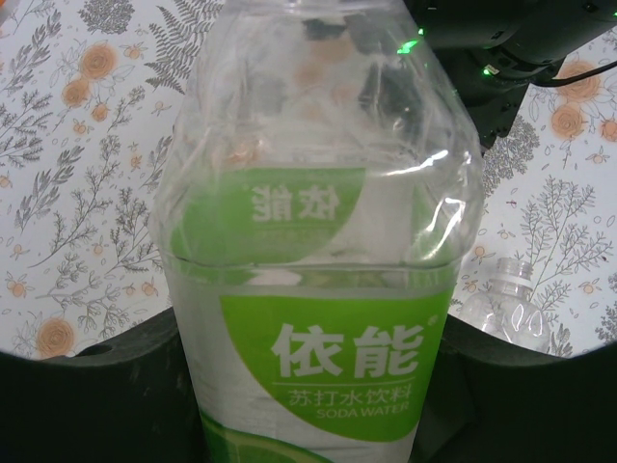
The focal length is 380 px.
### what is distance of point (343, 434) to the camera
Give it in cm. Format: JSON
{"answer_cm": 7.6}

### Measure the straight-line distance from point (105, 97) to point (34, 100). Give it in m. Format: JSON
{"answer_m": 0.083}

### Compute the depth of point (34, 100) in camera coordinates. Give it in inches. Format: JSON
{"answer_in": 16.1}

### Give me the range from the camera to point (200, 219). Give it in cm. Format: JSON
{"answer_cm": 7.0}

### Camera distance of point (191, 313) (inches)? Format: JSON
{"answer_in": 2.9}

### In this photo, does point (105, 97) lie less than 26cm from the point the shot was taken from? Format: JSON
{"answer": false}

